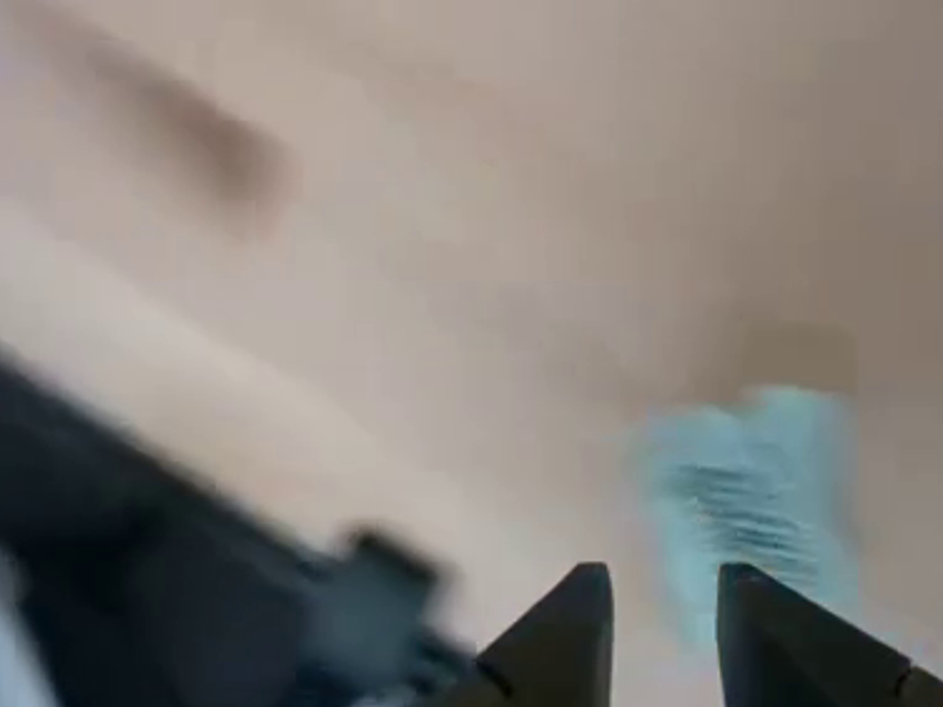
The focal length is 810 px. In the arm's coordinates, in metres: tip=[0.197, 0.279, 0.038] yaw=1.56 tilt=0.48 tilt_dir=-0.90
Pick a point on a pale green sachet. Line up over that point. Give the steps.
Pale green sachet: pixel (751, 490)
Where the gripper would land: (734, 422)
Offset right in the picture ≈ 0.004 m
Offset up in the picture ≈ -0.013 m
Picture right, in the arm's axes = (cos(yaw), sin(yaw)) = (cos(1.56), sin(1.56)) = (0.011, 1.000)
Picture up, in the arm's axes = (-sin(yaw), cos(yaw)) = (-1.000, 0.011)
Move = offset right * picture right + offset up * picture up = 0.004 * (0.011, 1.000) + (-0.013) * (-1.000, 0.011) = (0.013, 0.004) m
Goal = tip + move = (0.197, 0.279) + (0.013, 0.004) = (0.210, 0.283) m
Distance to move = sqrt(0.013^2 + 0.004^2) = 0.014 m
Lined up before the move (within 0.02 m)? 0.014 < 0.02, so yes
